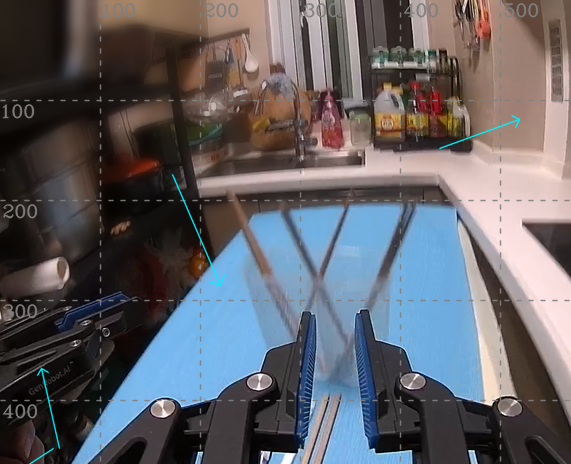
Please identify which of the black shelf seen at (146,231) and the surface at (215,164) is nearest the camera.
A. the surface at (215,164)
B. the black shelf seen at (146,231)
B
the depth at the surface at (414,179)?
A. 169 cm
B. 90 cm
B
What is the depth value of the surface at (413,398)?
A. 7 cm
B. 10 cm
A
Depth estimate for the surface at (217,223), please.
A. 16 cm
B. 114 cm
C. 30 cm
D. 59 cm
B
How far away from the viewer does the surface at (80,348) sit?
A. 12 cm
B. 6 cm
A
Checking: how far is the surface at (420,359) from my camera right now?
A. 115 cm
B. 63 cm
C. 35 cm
C
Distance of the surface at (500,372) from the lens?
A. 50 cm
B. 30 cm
B
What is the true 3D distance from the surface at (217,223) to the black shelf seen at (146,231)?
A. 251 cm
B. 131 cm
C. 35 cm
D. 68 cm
C
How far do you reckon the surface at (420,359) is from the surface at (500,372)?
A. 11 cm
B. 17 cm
A
